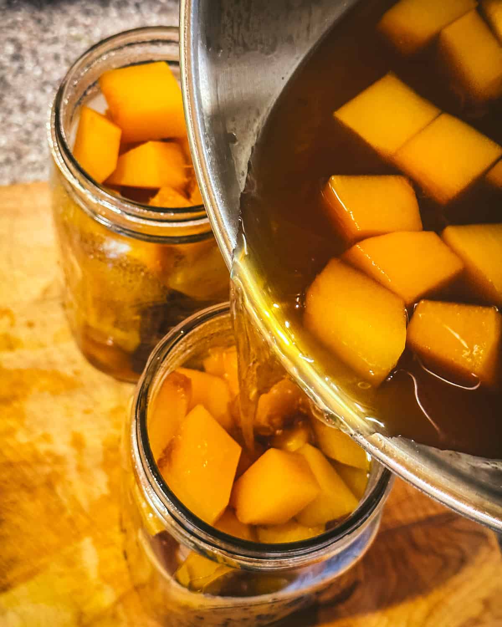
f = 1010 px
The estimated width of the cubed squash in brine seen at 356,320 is thirty-four millimetres.
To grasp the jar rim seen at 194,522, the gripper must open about eighty-five millimetres.
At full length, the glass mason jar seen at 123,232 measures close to one hundred thirty-three millimetres.
